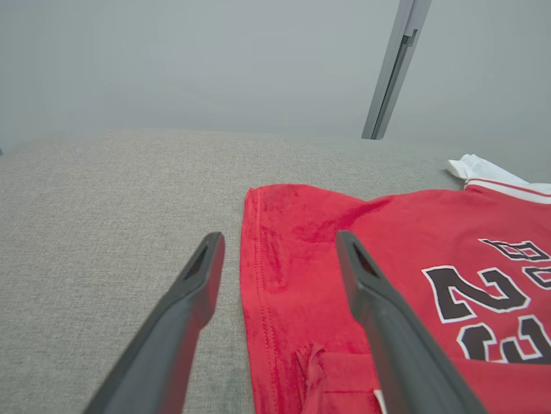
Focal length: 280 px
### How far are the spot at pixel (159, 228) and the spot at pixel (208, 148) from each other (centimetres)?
Looks like 16.4 centimetres.

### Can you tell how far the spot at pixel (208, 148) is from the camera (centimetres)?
The spot at pixel (208, 148) sits about 37.9 centimetres away.

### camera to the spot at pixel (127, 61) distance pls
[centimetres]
Around 62.6 centimetres.

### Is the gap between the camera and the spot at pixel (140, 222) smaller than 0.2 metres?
no

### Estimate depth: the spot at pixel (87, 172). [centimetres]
It's about 31.8 centimetres away.

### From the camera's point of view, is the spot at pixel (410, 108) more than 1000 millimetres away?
no

